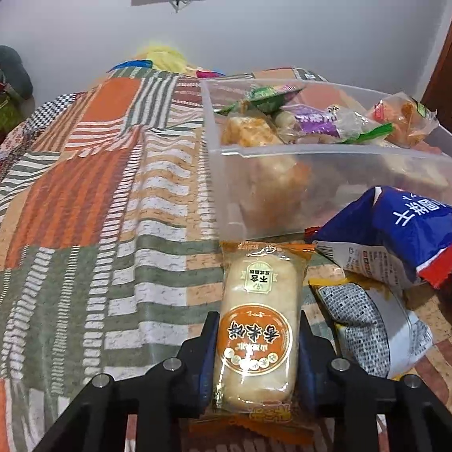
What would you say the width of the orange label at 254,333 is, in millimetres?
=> roughly 31 mm
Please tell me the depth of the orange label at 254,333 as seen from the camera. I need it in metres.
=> About 0.097 m.
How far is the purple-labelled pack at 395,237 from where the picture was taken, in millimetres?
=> The depth is 94 mm.
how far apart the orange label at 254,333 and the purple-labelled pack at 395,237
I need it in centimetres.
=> Approximately 7.3 cm.
